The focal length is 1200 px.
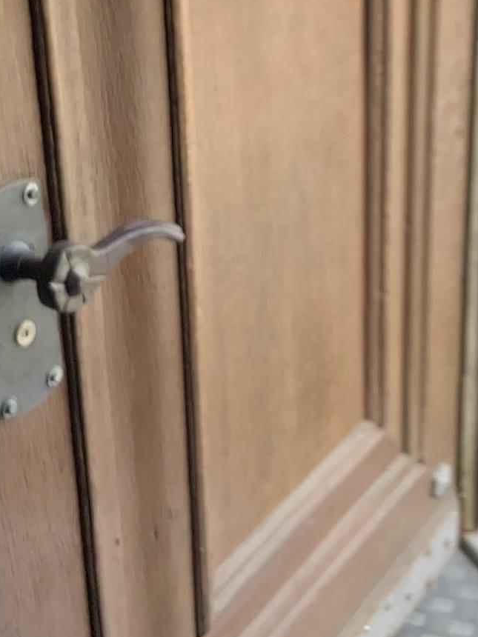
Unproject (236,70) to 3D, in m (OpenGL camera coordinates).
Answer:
(0.00, 0.26, -1.24)

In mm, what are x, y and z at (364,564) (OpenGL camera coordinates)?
(192, -375, -1887)

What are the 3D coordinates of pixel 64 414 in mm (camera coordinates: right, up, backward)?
(-163, -89, -1134)

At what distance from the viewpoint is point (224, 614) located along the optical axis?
1480 mm

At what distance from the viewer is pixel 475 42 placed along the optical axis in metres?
1.81

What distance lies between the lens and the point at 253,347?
1.42 meters

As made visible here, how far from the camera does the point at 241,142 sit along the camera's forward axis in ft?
4.22

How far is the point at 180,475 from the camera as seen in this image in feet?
4.40

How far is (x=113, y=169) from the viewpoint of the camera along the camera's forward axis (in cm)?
113

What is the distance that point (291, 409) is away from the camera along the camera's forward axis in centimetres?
154

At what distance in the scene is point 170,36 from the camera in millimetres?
1100

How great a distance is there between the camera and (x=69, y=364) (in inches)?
43.9
